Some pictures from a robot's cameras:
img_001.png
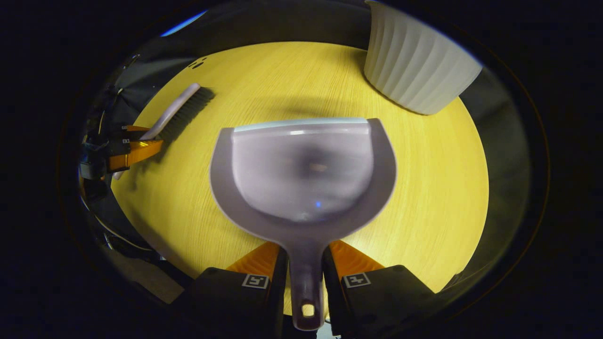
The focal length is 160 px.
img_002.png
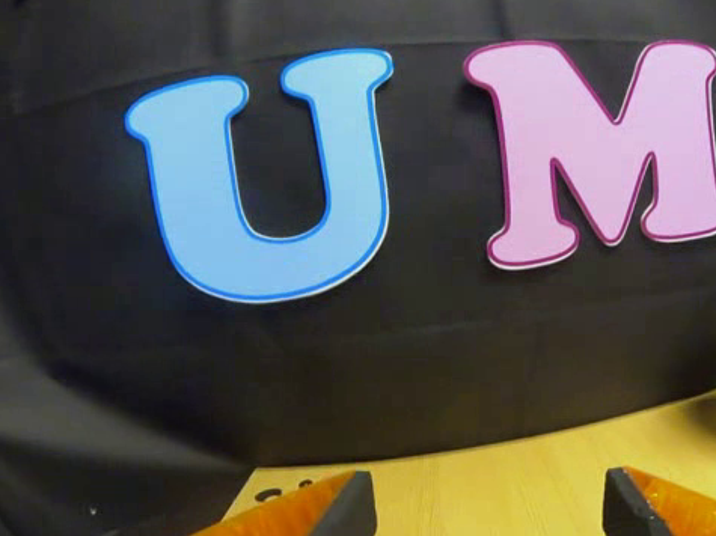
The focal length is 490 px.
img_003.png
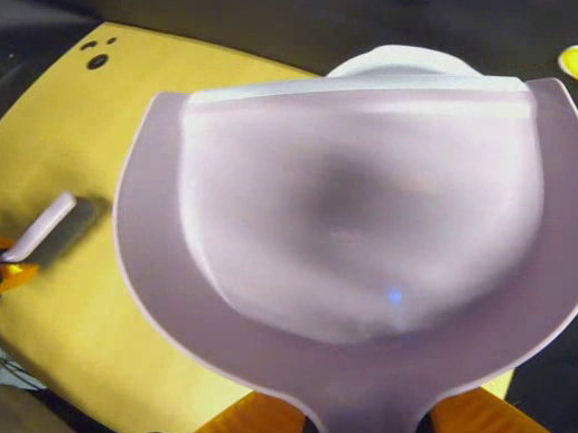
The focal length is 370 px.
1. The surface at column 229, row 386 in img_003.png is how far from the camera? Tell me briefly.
The camera is 40.5 cm from the surface at column 229, row 386 in img_003.png.
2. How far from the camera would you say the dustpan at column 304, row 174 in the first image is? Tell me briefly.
About 16.2 cm from the camera.
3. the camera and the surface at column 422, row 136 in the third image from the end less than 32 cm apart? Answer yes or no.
yes
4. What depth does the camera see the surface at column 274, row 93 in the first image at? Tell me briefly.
The surface at column 274, row 93 in the first image sits about 22.1 cm away.
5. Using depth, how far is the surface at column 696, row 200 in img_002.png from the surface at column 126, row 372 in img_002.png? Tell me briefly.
Around 79.1 cm, point to point.
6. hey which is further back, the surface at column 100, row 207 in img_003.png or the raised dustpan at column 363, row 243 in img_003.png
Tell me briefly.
The more distant is the surface at column 100, row 207 in img_003.png.
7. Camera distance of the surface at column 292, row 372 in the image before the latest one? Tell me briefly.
Maybe 58.6 cm.
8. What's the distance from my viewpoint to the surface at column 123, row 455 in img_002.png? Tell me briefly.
I'd estimate 63.9 cm.
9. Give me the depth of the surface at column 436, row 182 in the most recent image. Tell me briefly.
Roughly 15.3 cm.
